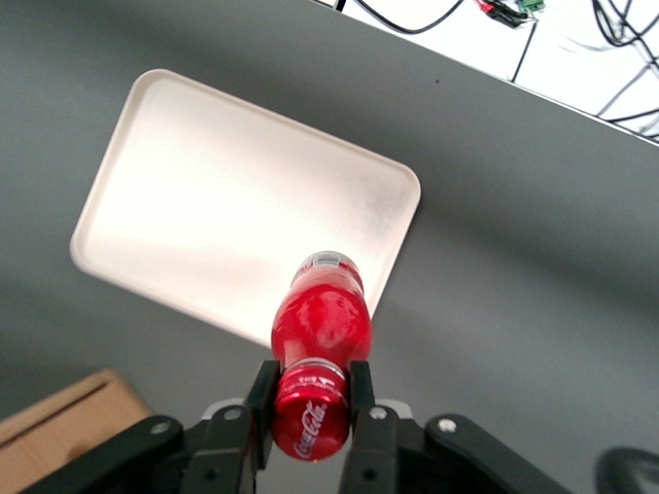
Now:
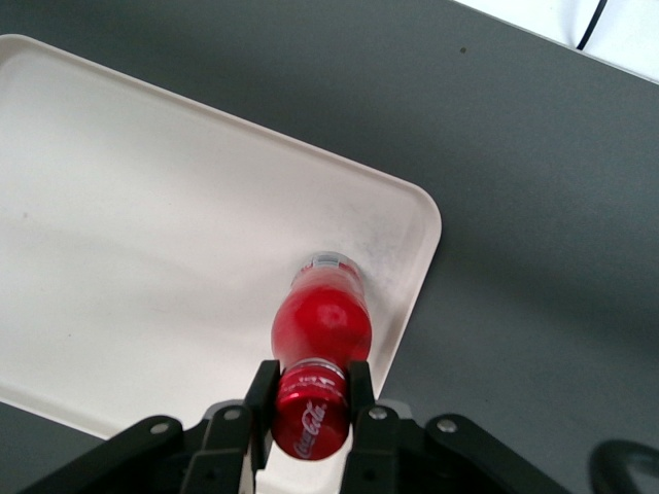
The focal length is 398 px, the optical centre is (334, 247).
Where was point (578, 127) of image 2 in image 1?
[511, 131]
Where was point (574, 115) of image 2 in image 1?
[508, 124]
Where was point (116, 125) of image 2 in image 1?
[218, 125]
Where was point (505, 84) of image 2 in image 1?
[464, 103]
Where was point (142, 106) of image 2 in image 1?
[234, 113]
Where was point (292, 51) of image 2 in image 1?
[329, 81]
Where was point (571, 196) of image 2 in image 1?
[506, 175]
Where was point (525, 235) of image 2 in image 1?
[475, 200]
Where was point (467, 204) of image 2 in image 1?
[438, 179]
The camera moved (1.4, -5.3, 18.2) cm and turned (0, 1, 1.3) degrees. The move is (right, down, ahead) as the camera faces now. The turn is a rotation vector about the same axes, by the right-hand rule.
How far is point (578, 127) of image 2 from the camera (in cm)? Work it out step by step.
Same point in image 1: (511, 131)
Lens distortion: small
With the camera's turn undone = (511, 131) rotated by (0, -1, -1.3) degrees = (500, 128)
Disparity in x = 500 - 578 = -78 px
Pixels from centre = 500 - 334 = 166 px
Depth = (focal length * move right - pixels from centre * move ahead) / disparity = (398 * 1.4 - 166 * 18.2) / (-78) = (557.2 - 3021.2) / (-78) = -2464 / (-78) = 31.6 cm
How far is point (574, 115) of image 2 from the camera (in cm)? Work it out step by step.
Same point in image 1: (508, 124)
Lens distortion: small
With the camera's turn undone = (508, 124) rotated by (0, -1, -1.3) degrees = (497, 121)
Disparity in x = 497 - 574 = -77 px
Pixels from centre = 497 - 334 = 163 px
Depth = (focal length * move right - pixels from centre * move ahead) / disparity = (398 * 1.4 - 163 * 18.2) / (-77) = (557.2 - 2966.6) / (-77) = -2409.4 / (-77) = 31.3 cm
